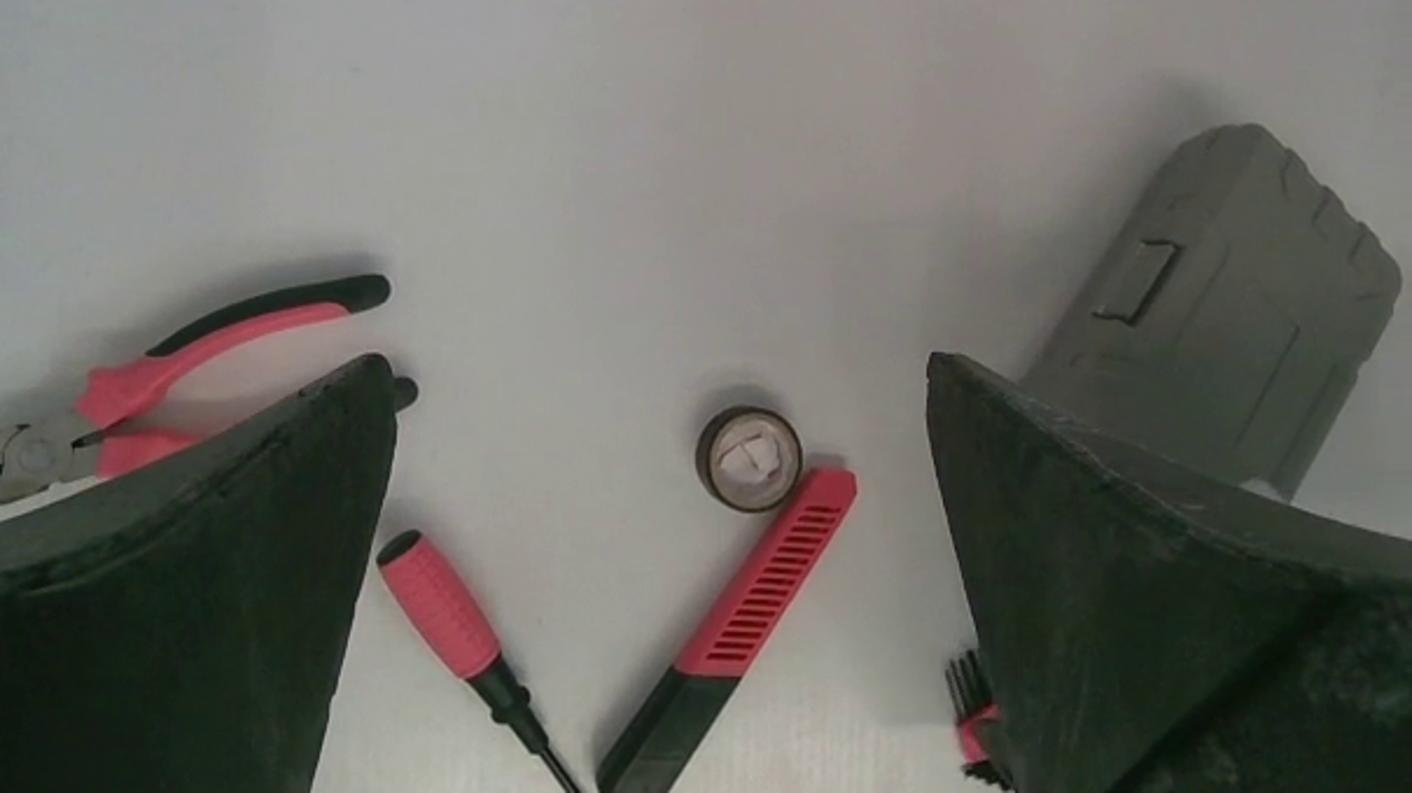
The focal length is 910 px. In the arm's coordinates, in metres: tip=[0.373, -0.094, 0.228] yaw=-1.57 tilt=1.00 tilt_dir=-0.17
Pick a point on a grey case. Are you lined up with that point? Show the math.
Grey case: at (1212, 346)
Going straight down, the gripper lands at: (524, 370)
Gap right in the picture ~ 0.287 m
Gap up in the picture ~ 0.008 m
Picture right, in the arm's axes = (cos(yaw), sin(yaw)) = (cos(-1.57), sin(-1.57)) = (0.001, -1.000)
Picture up, in the arm's axes = (-sin(yaw), cos(yaw)) = (1.000, 0.001)
Move = gap right * picture right + gap up * picture up = 0.287 * (0.001, -1.000) + 0.008 * (1.000, 0.001) = (0.008, -0.287) m
Goal = tip + move = (0.373, -0.094) + (0.008, -0.287) = (0.381, -0.381) m
Length of the move = sqrt(0.008**2 + (-0.287)**2) = 0.287 m
Lined up (within 0.02 m)? 0.287 >= 0.02, so no
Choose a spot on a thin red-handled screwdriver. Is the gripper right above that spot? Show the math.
Thin red-handled screwdriver: at (423, 581)
Going straight down, the gripper lands at: (524, 370)
Gap right in the picture ~ -0.037 m
Gap up in the picture ~ -0.075 m
Picture right, in the arm's axes = (cos(yaw), sin(yaw)) = (cos(-1.57), sin(-1.57)) = (0.001, -1.000)
Picture up, in the arm's axes = (-sin(yaw), cos(yaw)) = (1.000, 0.001)
Move = gap right * picture right + gap up * picture up = -0.037 * (0.001, -1.000) + (-0.075) * (1.000, 0.001) = (-0.075, 0.037) m
Goal = tip + move = (0.373, -0.094) + (-0.075, 0.037) = (0.298, -0.057) m
Length of the move = sqrt((-0.075)**2 + 0.037**2) = 0.084 m
Lined up (within 0.02 m)? 0.084 >= 0.02, so no
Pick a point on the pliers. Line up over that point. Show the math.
Pliers: at (15, 462)
Going straight down, the gripper lands at: (524, 370)
Gap right in the picture ~ -0.168 m
Gap up in the picture ~ -0.029 m
Picture right, in the arm's axes = (cos(yaw), sin(yaw)) = (cos(-1.57), sin(-1.57)) = (0.001, -1.000)
Picture up, in the arm's axes = (-sin(yaw), cos(yaw)) = (1.000, 0.001)
Move = gap right * picture right + gap up * picture up = -0.168 * (0.001, -1.000) + (-0.029) * (1.000, 0.001) = (-0.029, 0.168) m
Goal = tip + move = (0.373, -0.094) + (-0.029, 0.168) = (0.344, 0.074) m
Length of the move = sqrt((-0.029)**2 + 0.168**2) = 0.170 m
Already lined up (within 0.02 m)? 0.170 >= 0.02, so no
